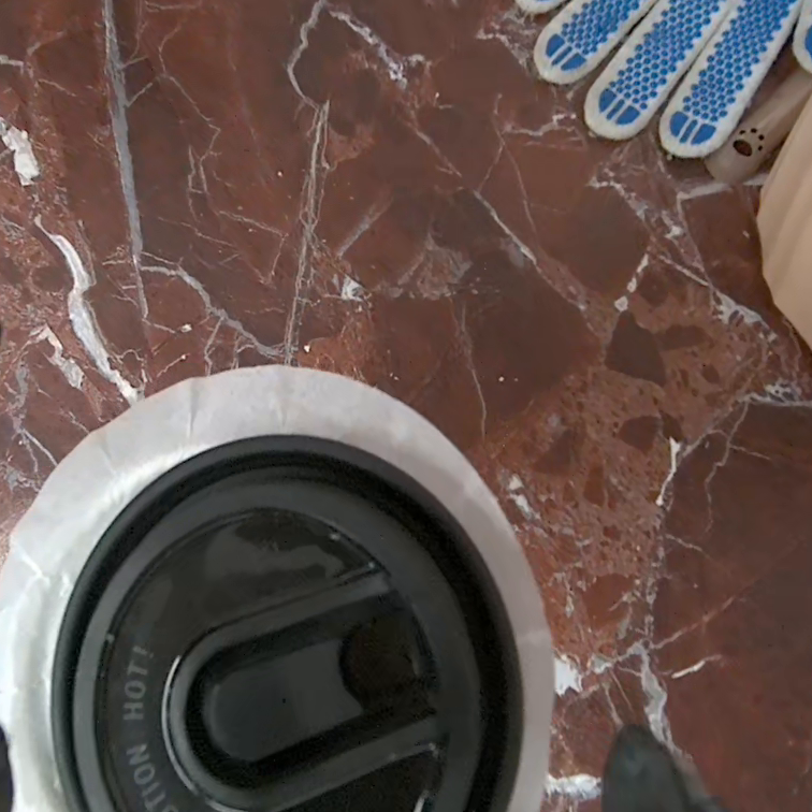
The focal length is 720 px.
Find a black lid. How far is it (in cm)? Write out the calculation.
Position in the image: (286, 679)
Opposite edges: (55, 704), (518, 704)
Size in pixels = 518 - 55 = 463 px
True size ≈ 8.4 cm
Distance = focal length * true size / size in pixels = 720 * 8.4 / 463 = 13.1 cm
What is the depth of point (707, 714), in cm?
28.5
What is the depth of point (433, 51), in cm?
36.0
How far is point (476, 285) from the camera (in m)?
0.332
